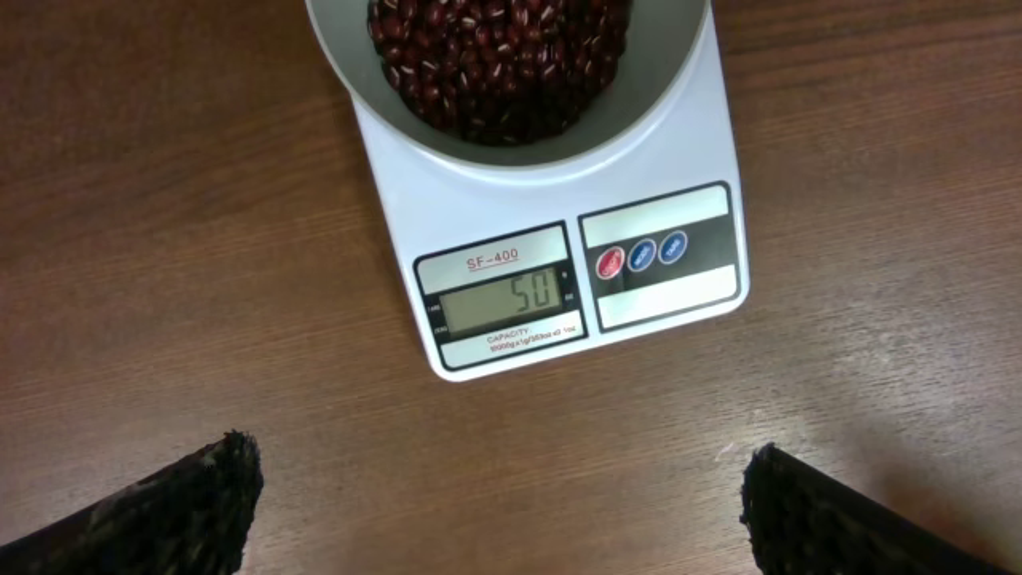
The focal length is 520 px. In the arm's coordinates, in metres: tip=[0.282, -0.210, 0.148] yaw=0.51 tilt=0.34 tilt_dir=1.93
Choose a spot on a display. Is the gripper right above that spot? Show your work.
Display: pixel (519, 296)
Spot straight below the gripper: (492, 325)
Offset right in the image ≈ 0.011 m
Offset up in the image ≈ 0.014 m
Image right, in the arm's axes = (cos(yaw), sin(yaw)) = (cos(0.51), sin(0.51)) = (0.873, 0.488)
Image up, in the arm's axes = (-sin(yaw), cos(yaw)) = (-0.488, 0.873)
Move = offset right × image right + offset up × image up = 0.011 × (0.873, 0.488) + 0.014 × (-0.488, 0.873) = (0.003, 0.018) m
Target = tip + move = (0.282, -0.210) + (0.003, 0.018) = (0.285, -0.192) m
Length of the move = √(0.003² + 0.018²) = 0.018 m
Lined up (within 0.02 m)? 0.018 < 0.02, so yes
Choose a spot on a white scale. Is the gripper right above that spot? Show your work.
White scale: pixel (566, 261)
Spot straight below the gripper: (492, 325)
Offset right in the image ≈ 0.031 m
Offset up in the image ≈ 0.029 m
Image right, in the arm's axes = (cos(yaw), sin(yaw)) = (cos(0.51), sin(0.51)) = (0.873, 0.488)
Image up, in the arm's axes = (-sin(yaw), cos(yaw)) = (-0.488, 0.873)
Move = offset right × image right + offset up × image up = 0.031 × (0.873, 0.488) + 0.029 × (-0.488, 0.873) = (0.013, 0.040) m
Target = tip + move = (0.282, -0.210) + (0.013, 0.040) = (0.295, -0.170) m
Length of the move = √(0.013² + 0.040²) = 0.042 m
Lined up (within 0.02 m)? 0.042 ≥ 0.02, so no
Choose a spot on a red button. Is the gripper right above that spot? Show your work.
Red button: pixel (612, 261)
Spot straight below the gripper: (492, 325)
Offset right in the image ≈ 0.052 m
Offset up in the image ≈ 0.030 m
Image right, in the arm's axes = (cos(yaw), sin(yaw)) = (cos(0.51), sin(0.51)) = (0.873, 0.488)
Image up, in the arm's axes = (-sin(yaw), cos(yaw)) = (-0.488, 0.873)
Move = offset right × image right + offset up × image up = 0.052 × (0.873, 0.488) + 0.030 × (-0.488, 0.873) = (0.031, 0.052) m
Target = tip + move = (0.282, -0.210) + (0.031, 0.052) = (0.313, -0.158) m
Length of the move = √(0.031² + 0.052²) = 0.061 m
Lined up (within 0.02 m)? 0.061 ≥ 0.02, so no
